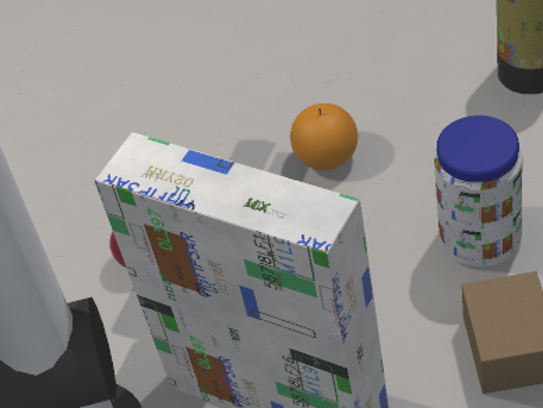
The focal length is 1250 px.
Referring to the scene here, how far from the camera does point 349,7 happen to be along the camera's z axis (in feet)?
5.159

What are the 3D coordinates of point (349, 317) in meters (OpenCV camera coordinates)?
(0.063, 0.092, 1.010)

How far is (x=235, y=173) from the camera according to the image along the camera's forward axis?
3.254ft

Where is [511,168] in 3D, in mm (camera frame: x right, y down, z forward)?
(228, -34, 1183)

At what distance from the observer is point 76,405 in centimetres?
107.2

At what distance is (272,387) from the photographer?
1.130 m

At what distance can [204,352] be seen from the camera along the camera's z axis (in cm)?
114.4

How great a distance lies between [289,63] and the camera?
1.520m

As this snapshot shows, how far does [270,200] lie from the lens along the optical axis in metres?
0.968

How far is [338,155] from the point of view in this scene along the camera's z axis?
4.448 ft

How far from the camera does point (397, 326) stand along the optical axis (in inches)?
48.97

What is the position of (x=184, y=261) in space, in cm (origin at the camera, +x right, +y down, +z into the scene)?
(-7.1, 4.8, 103.7)
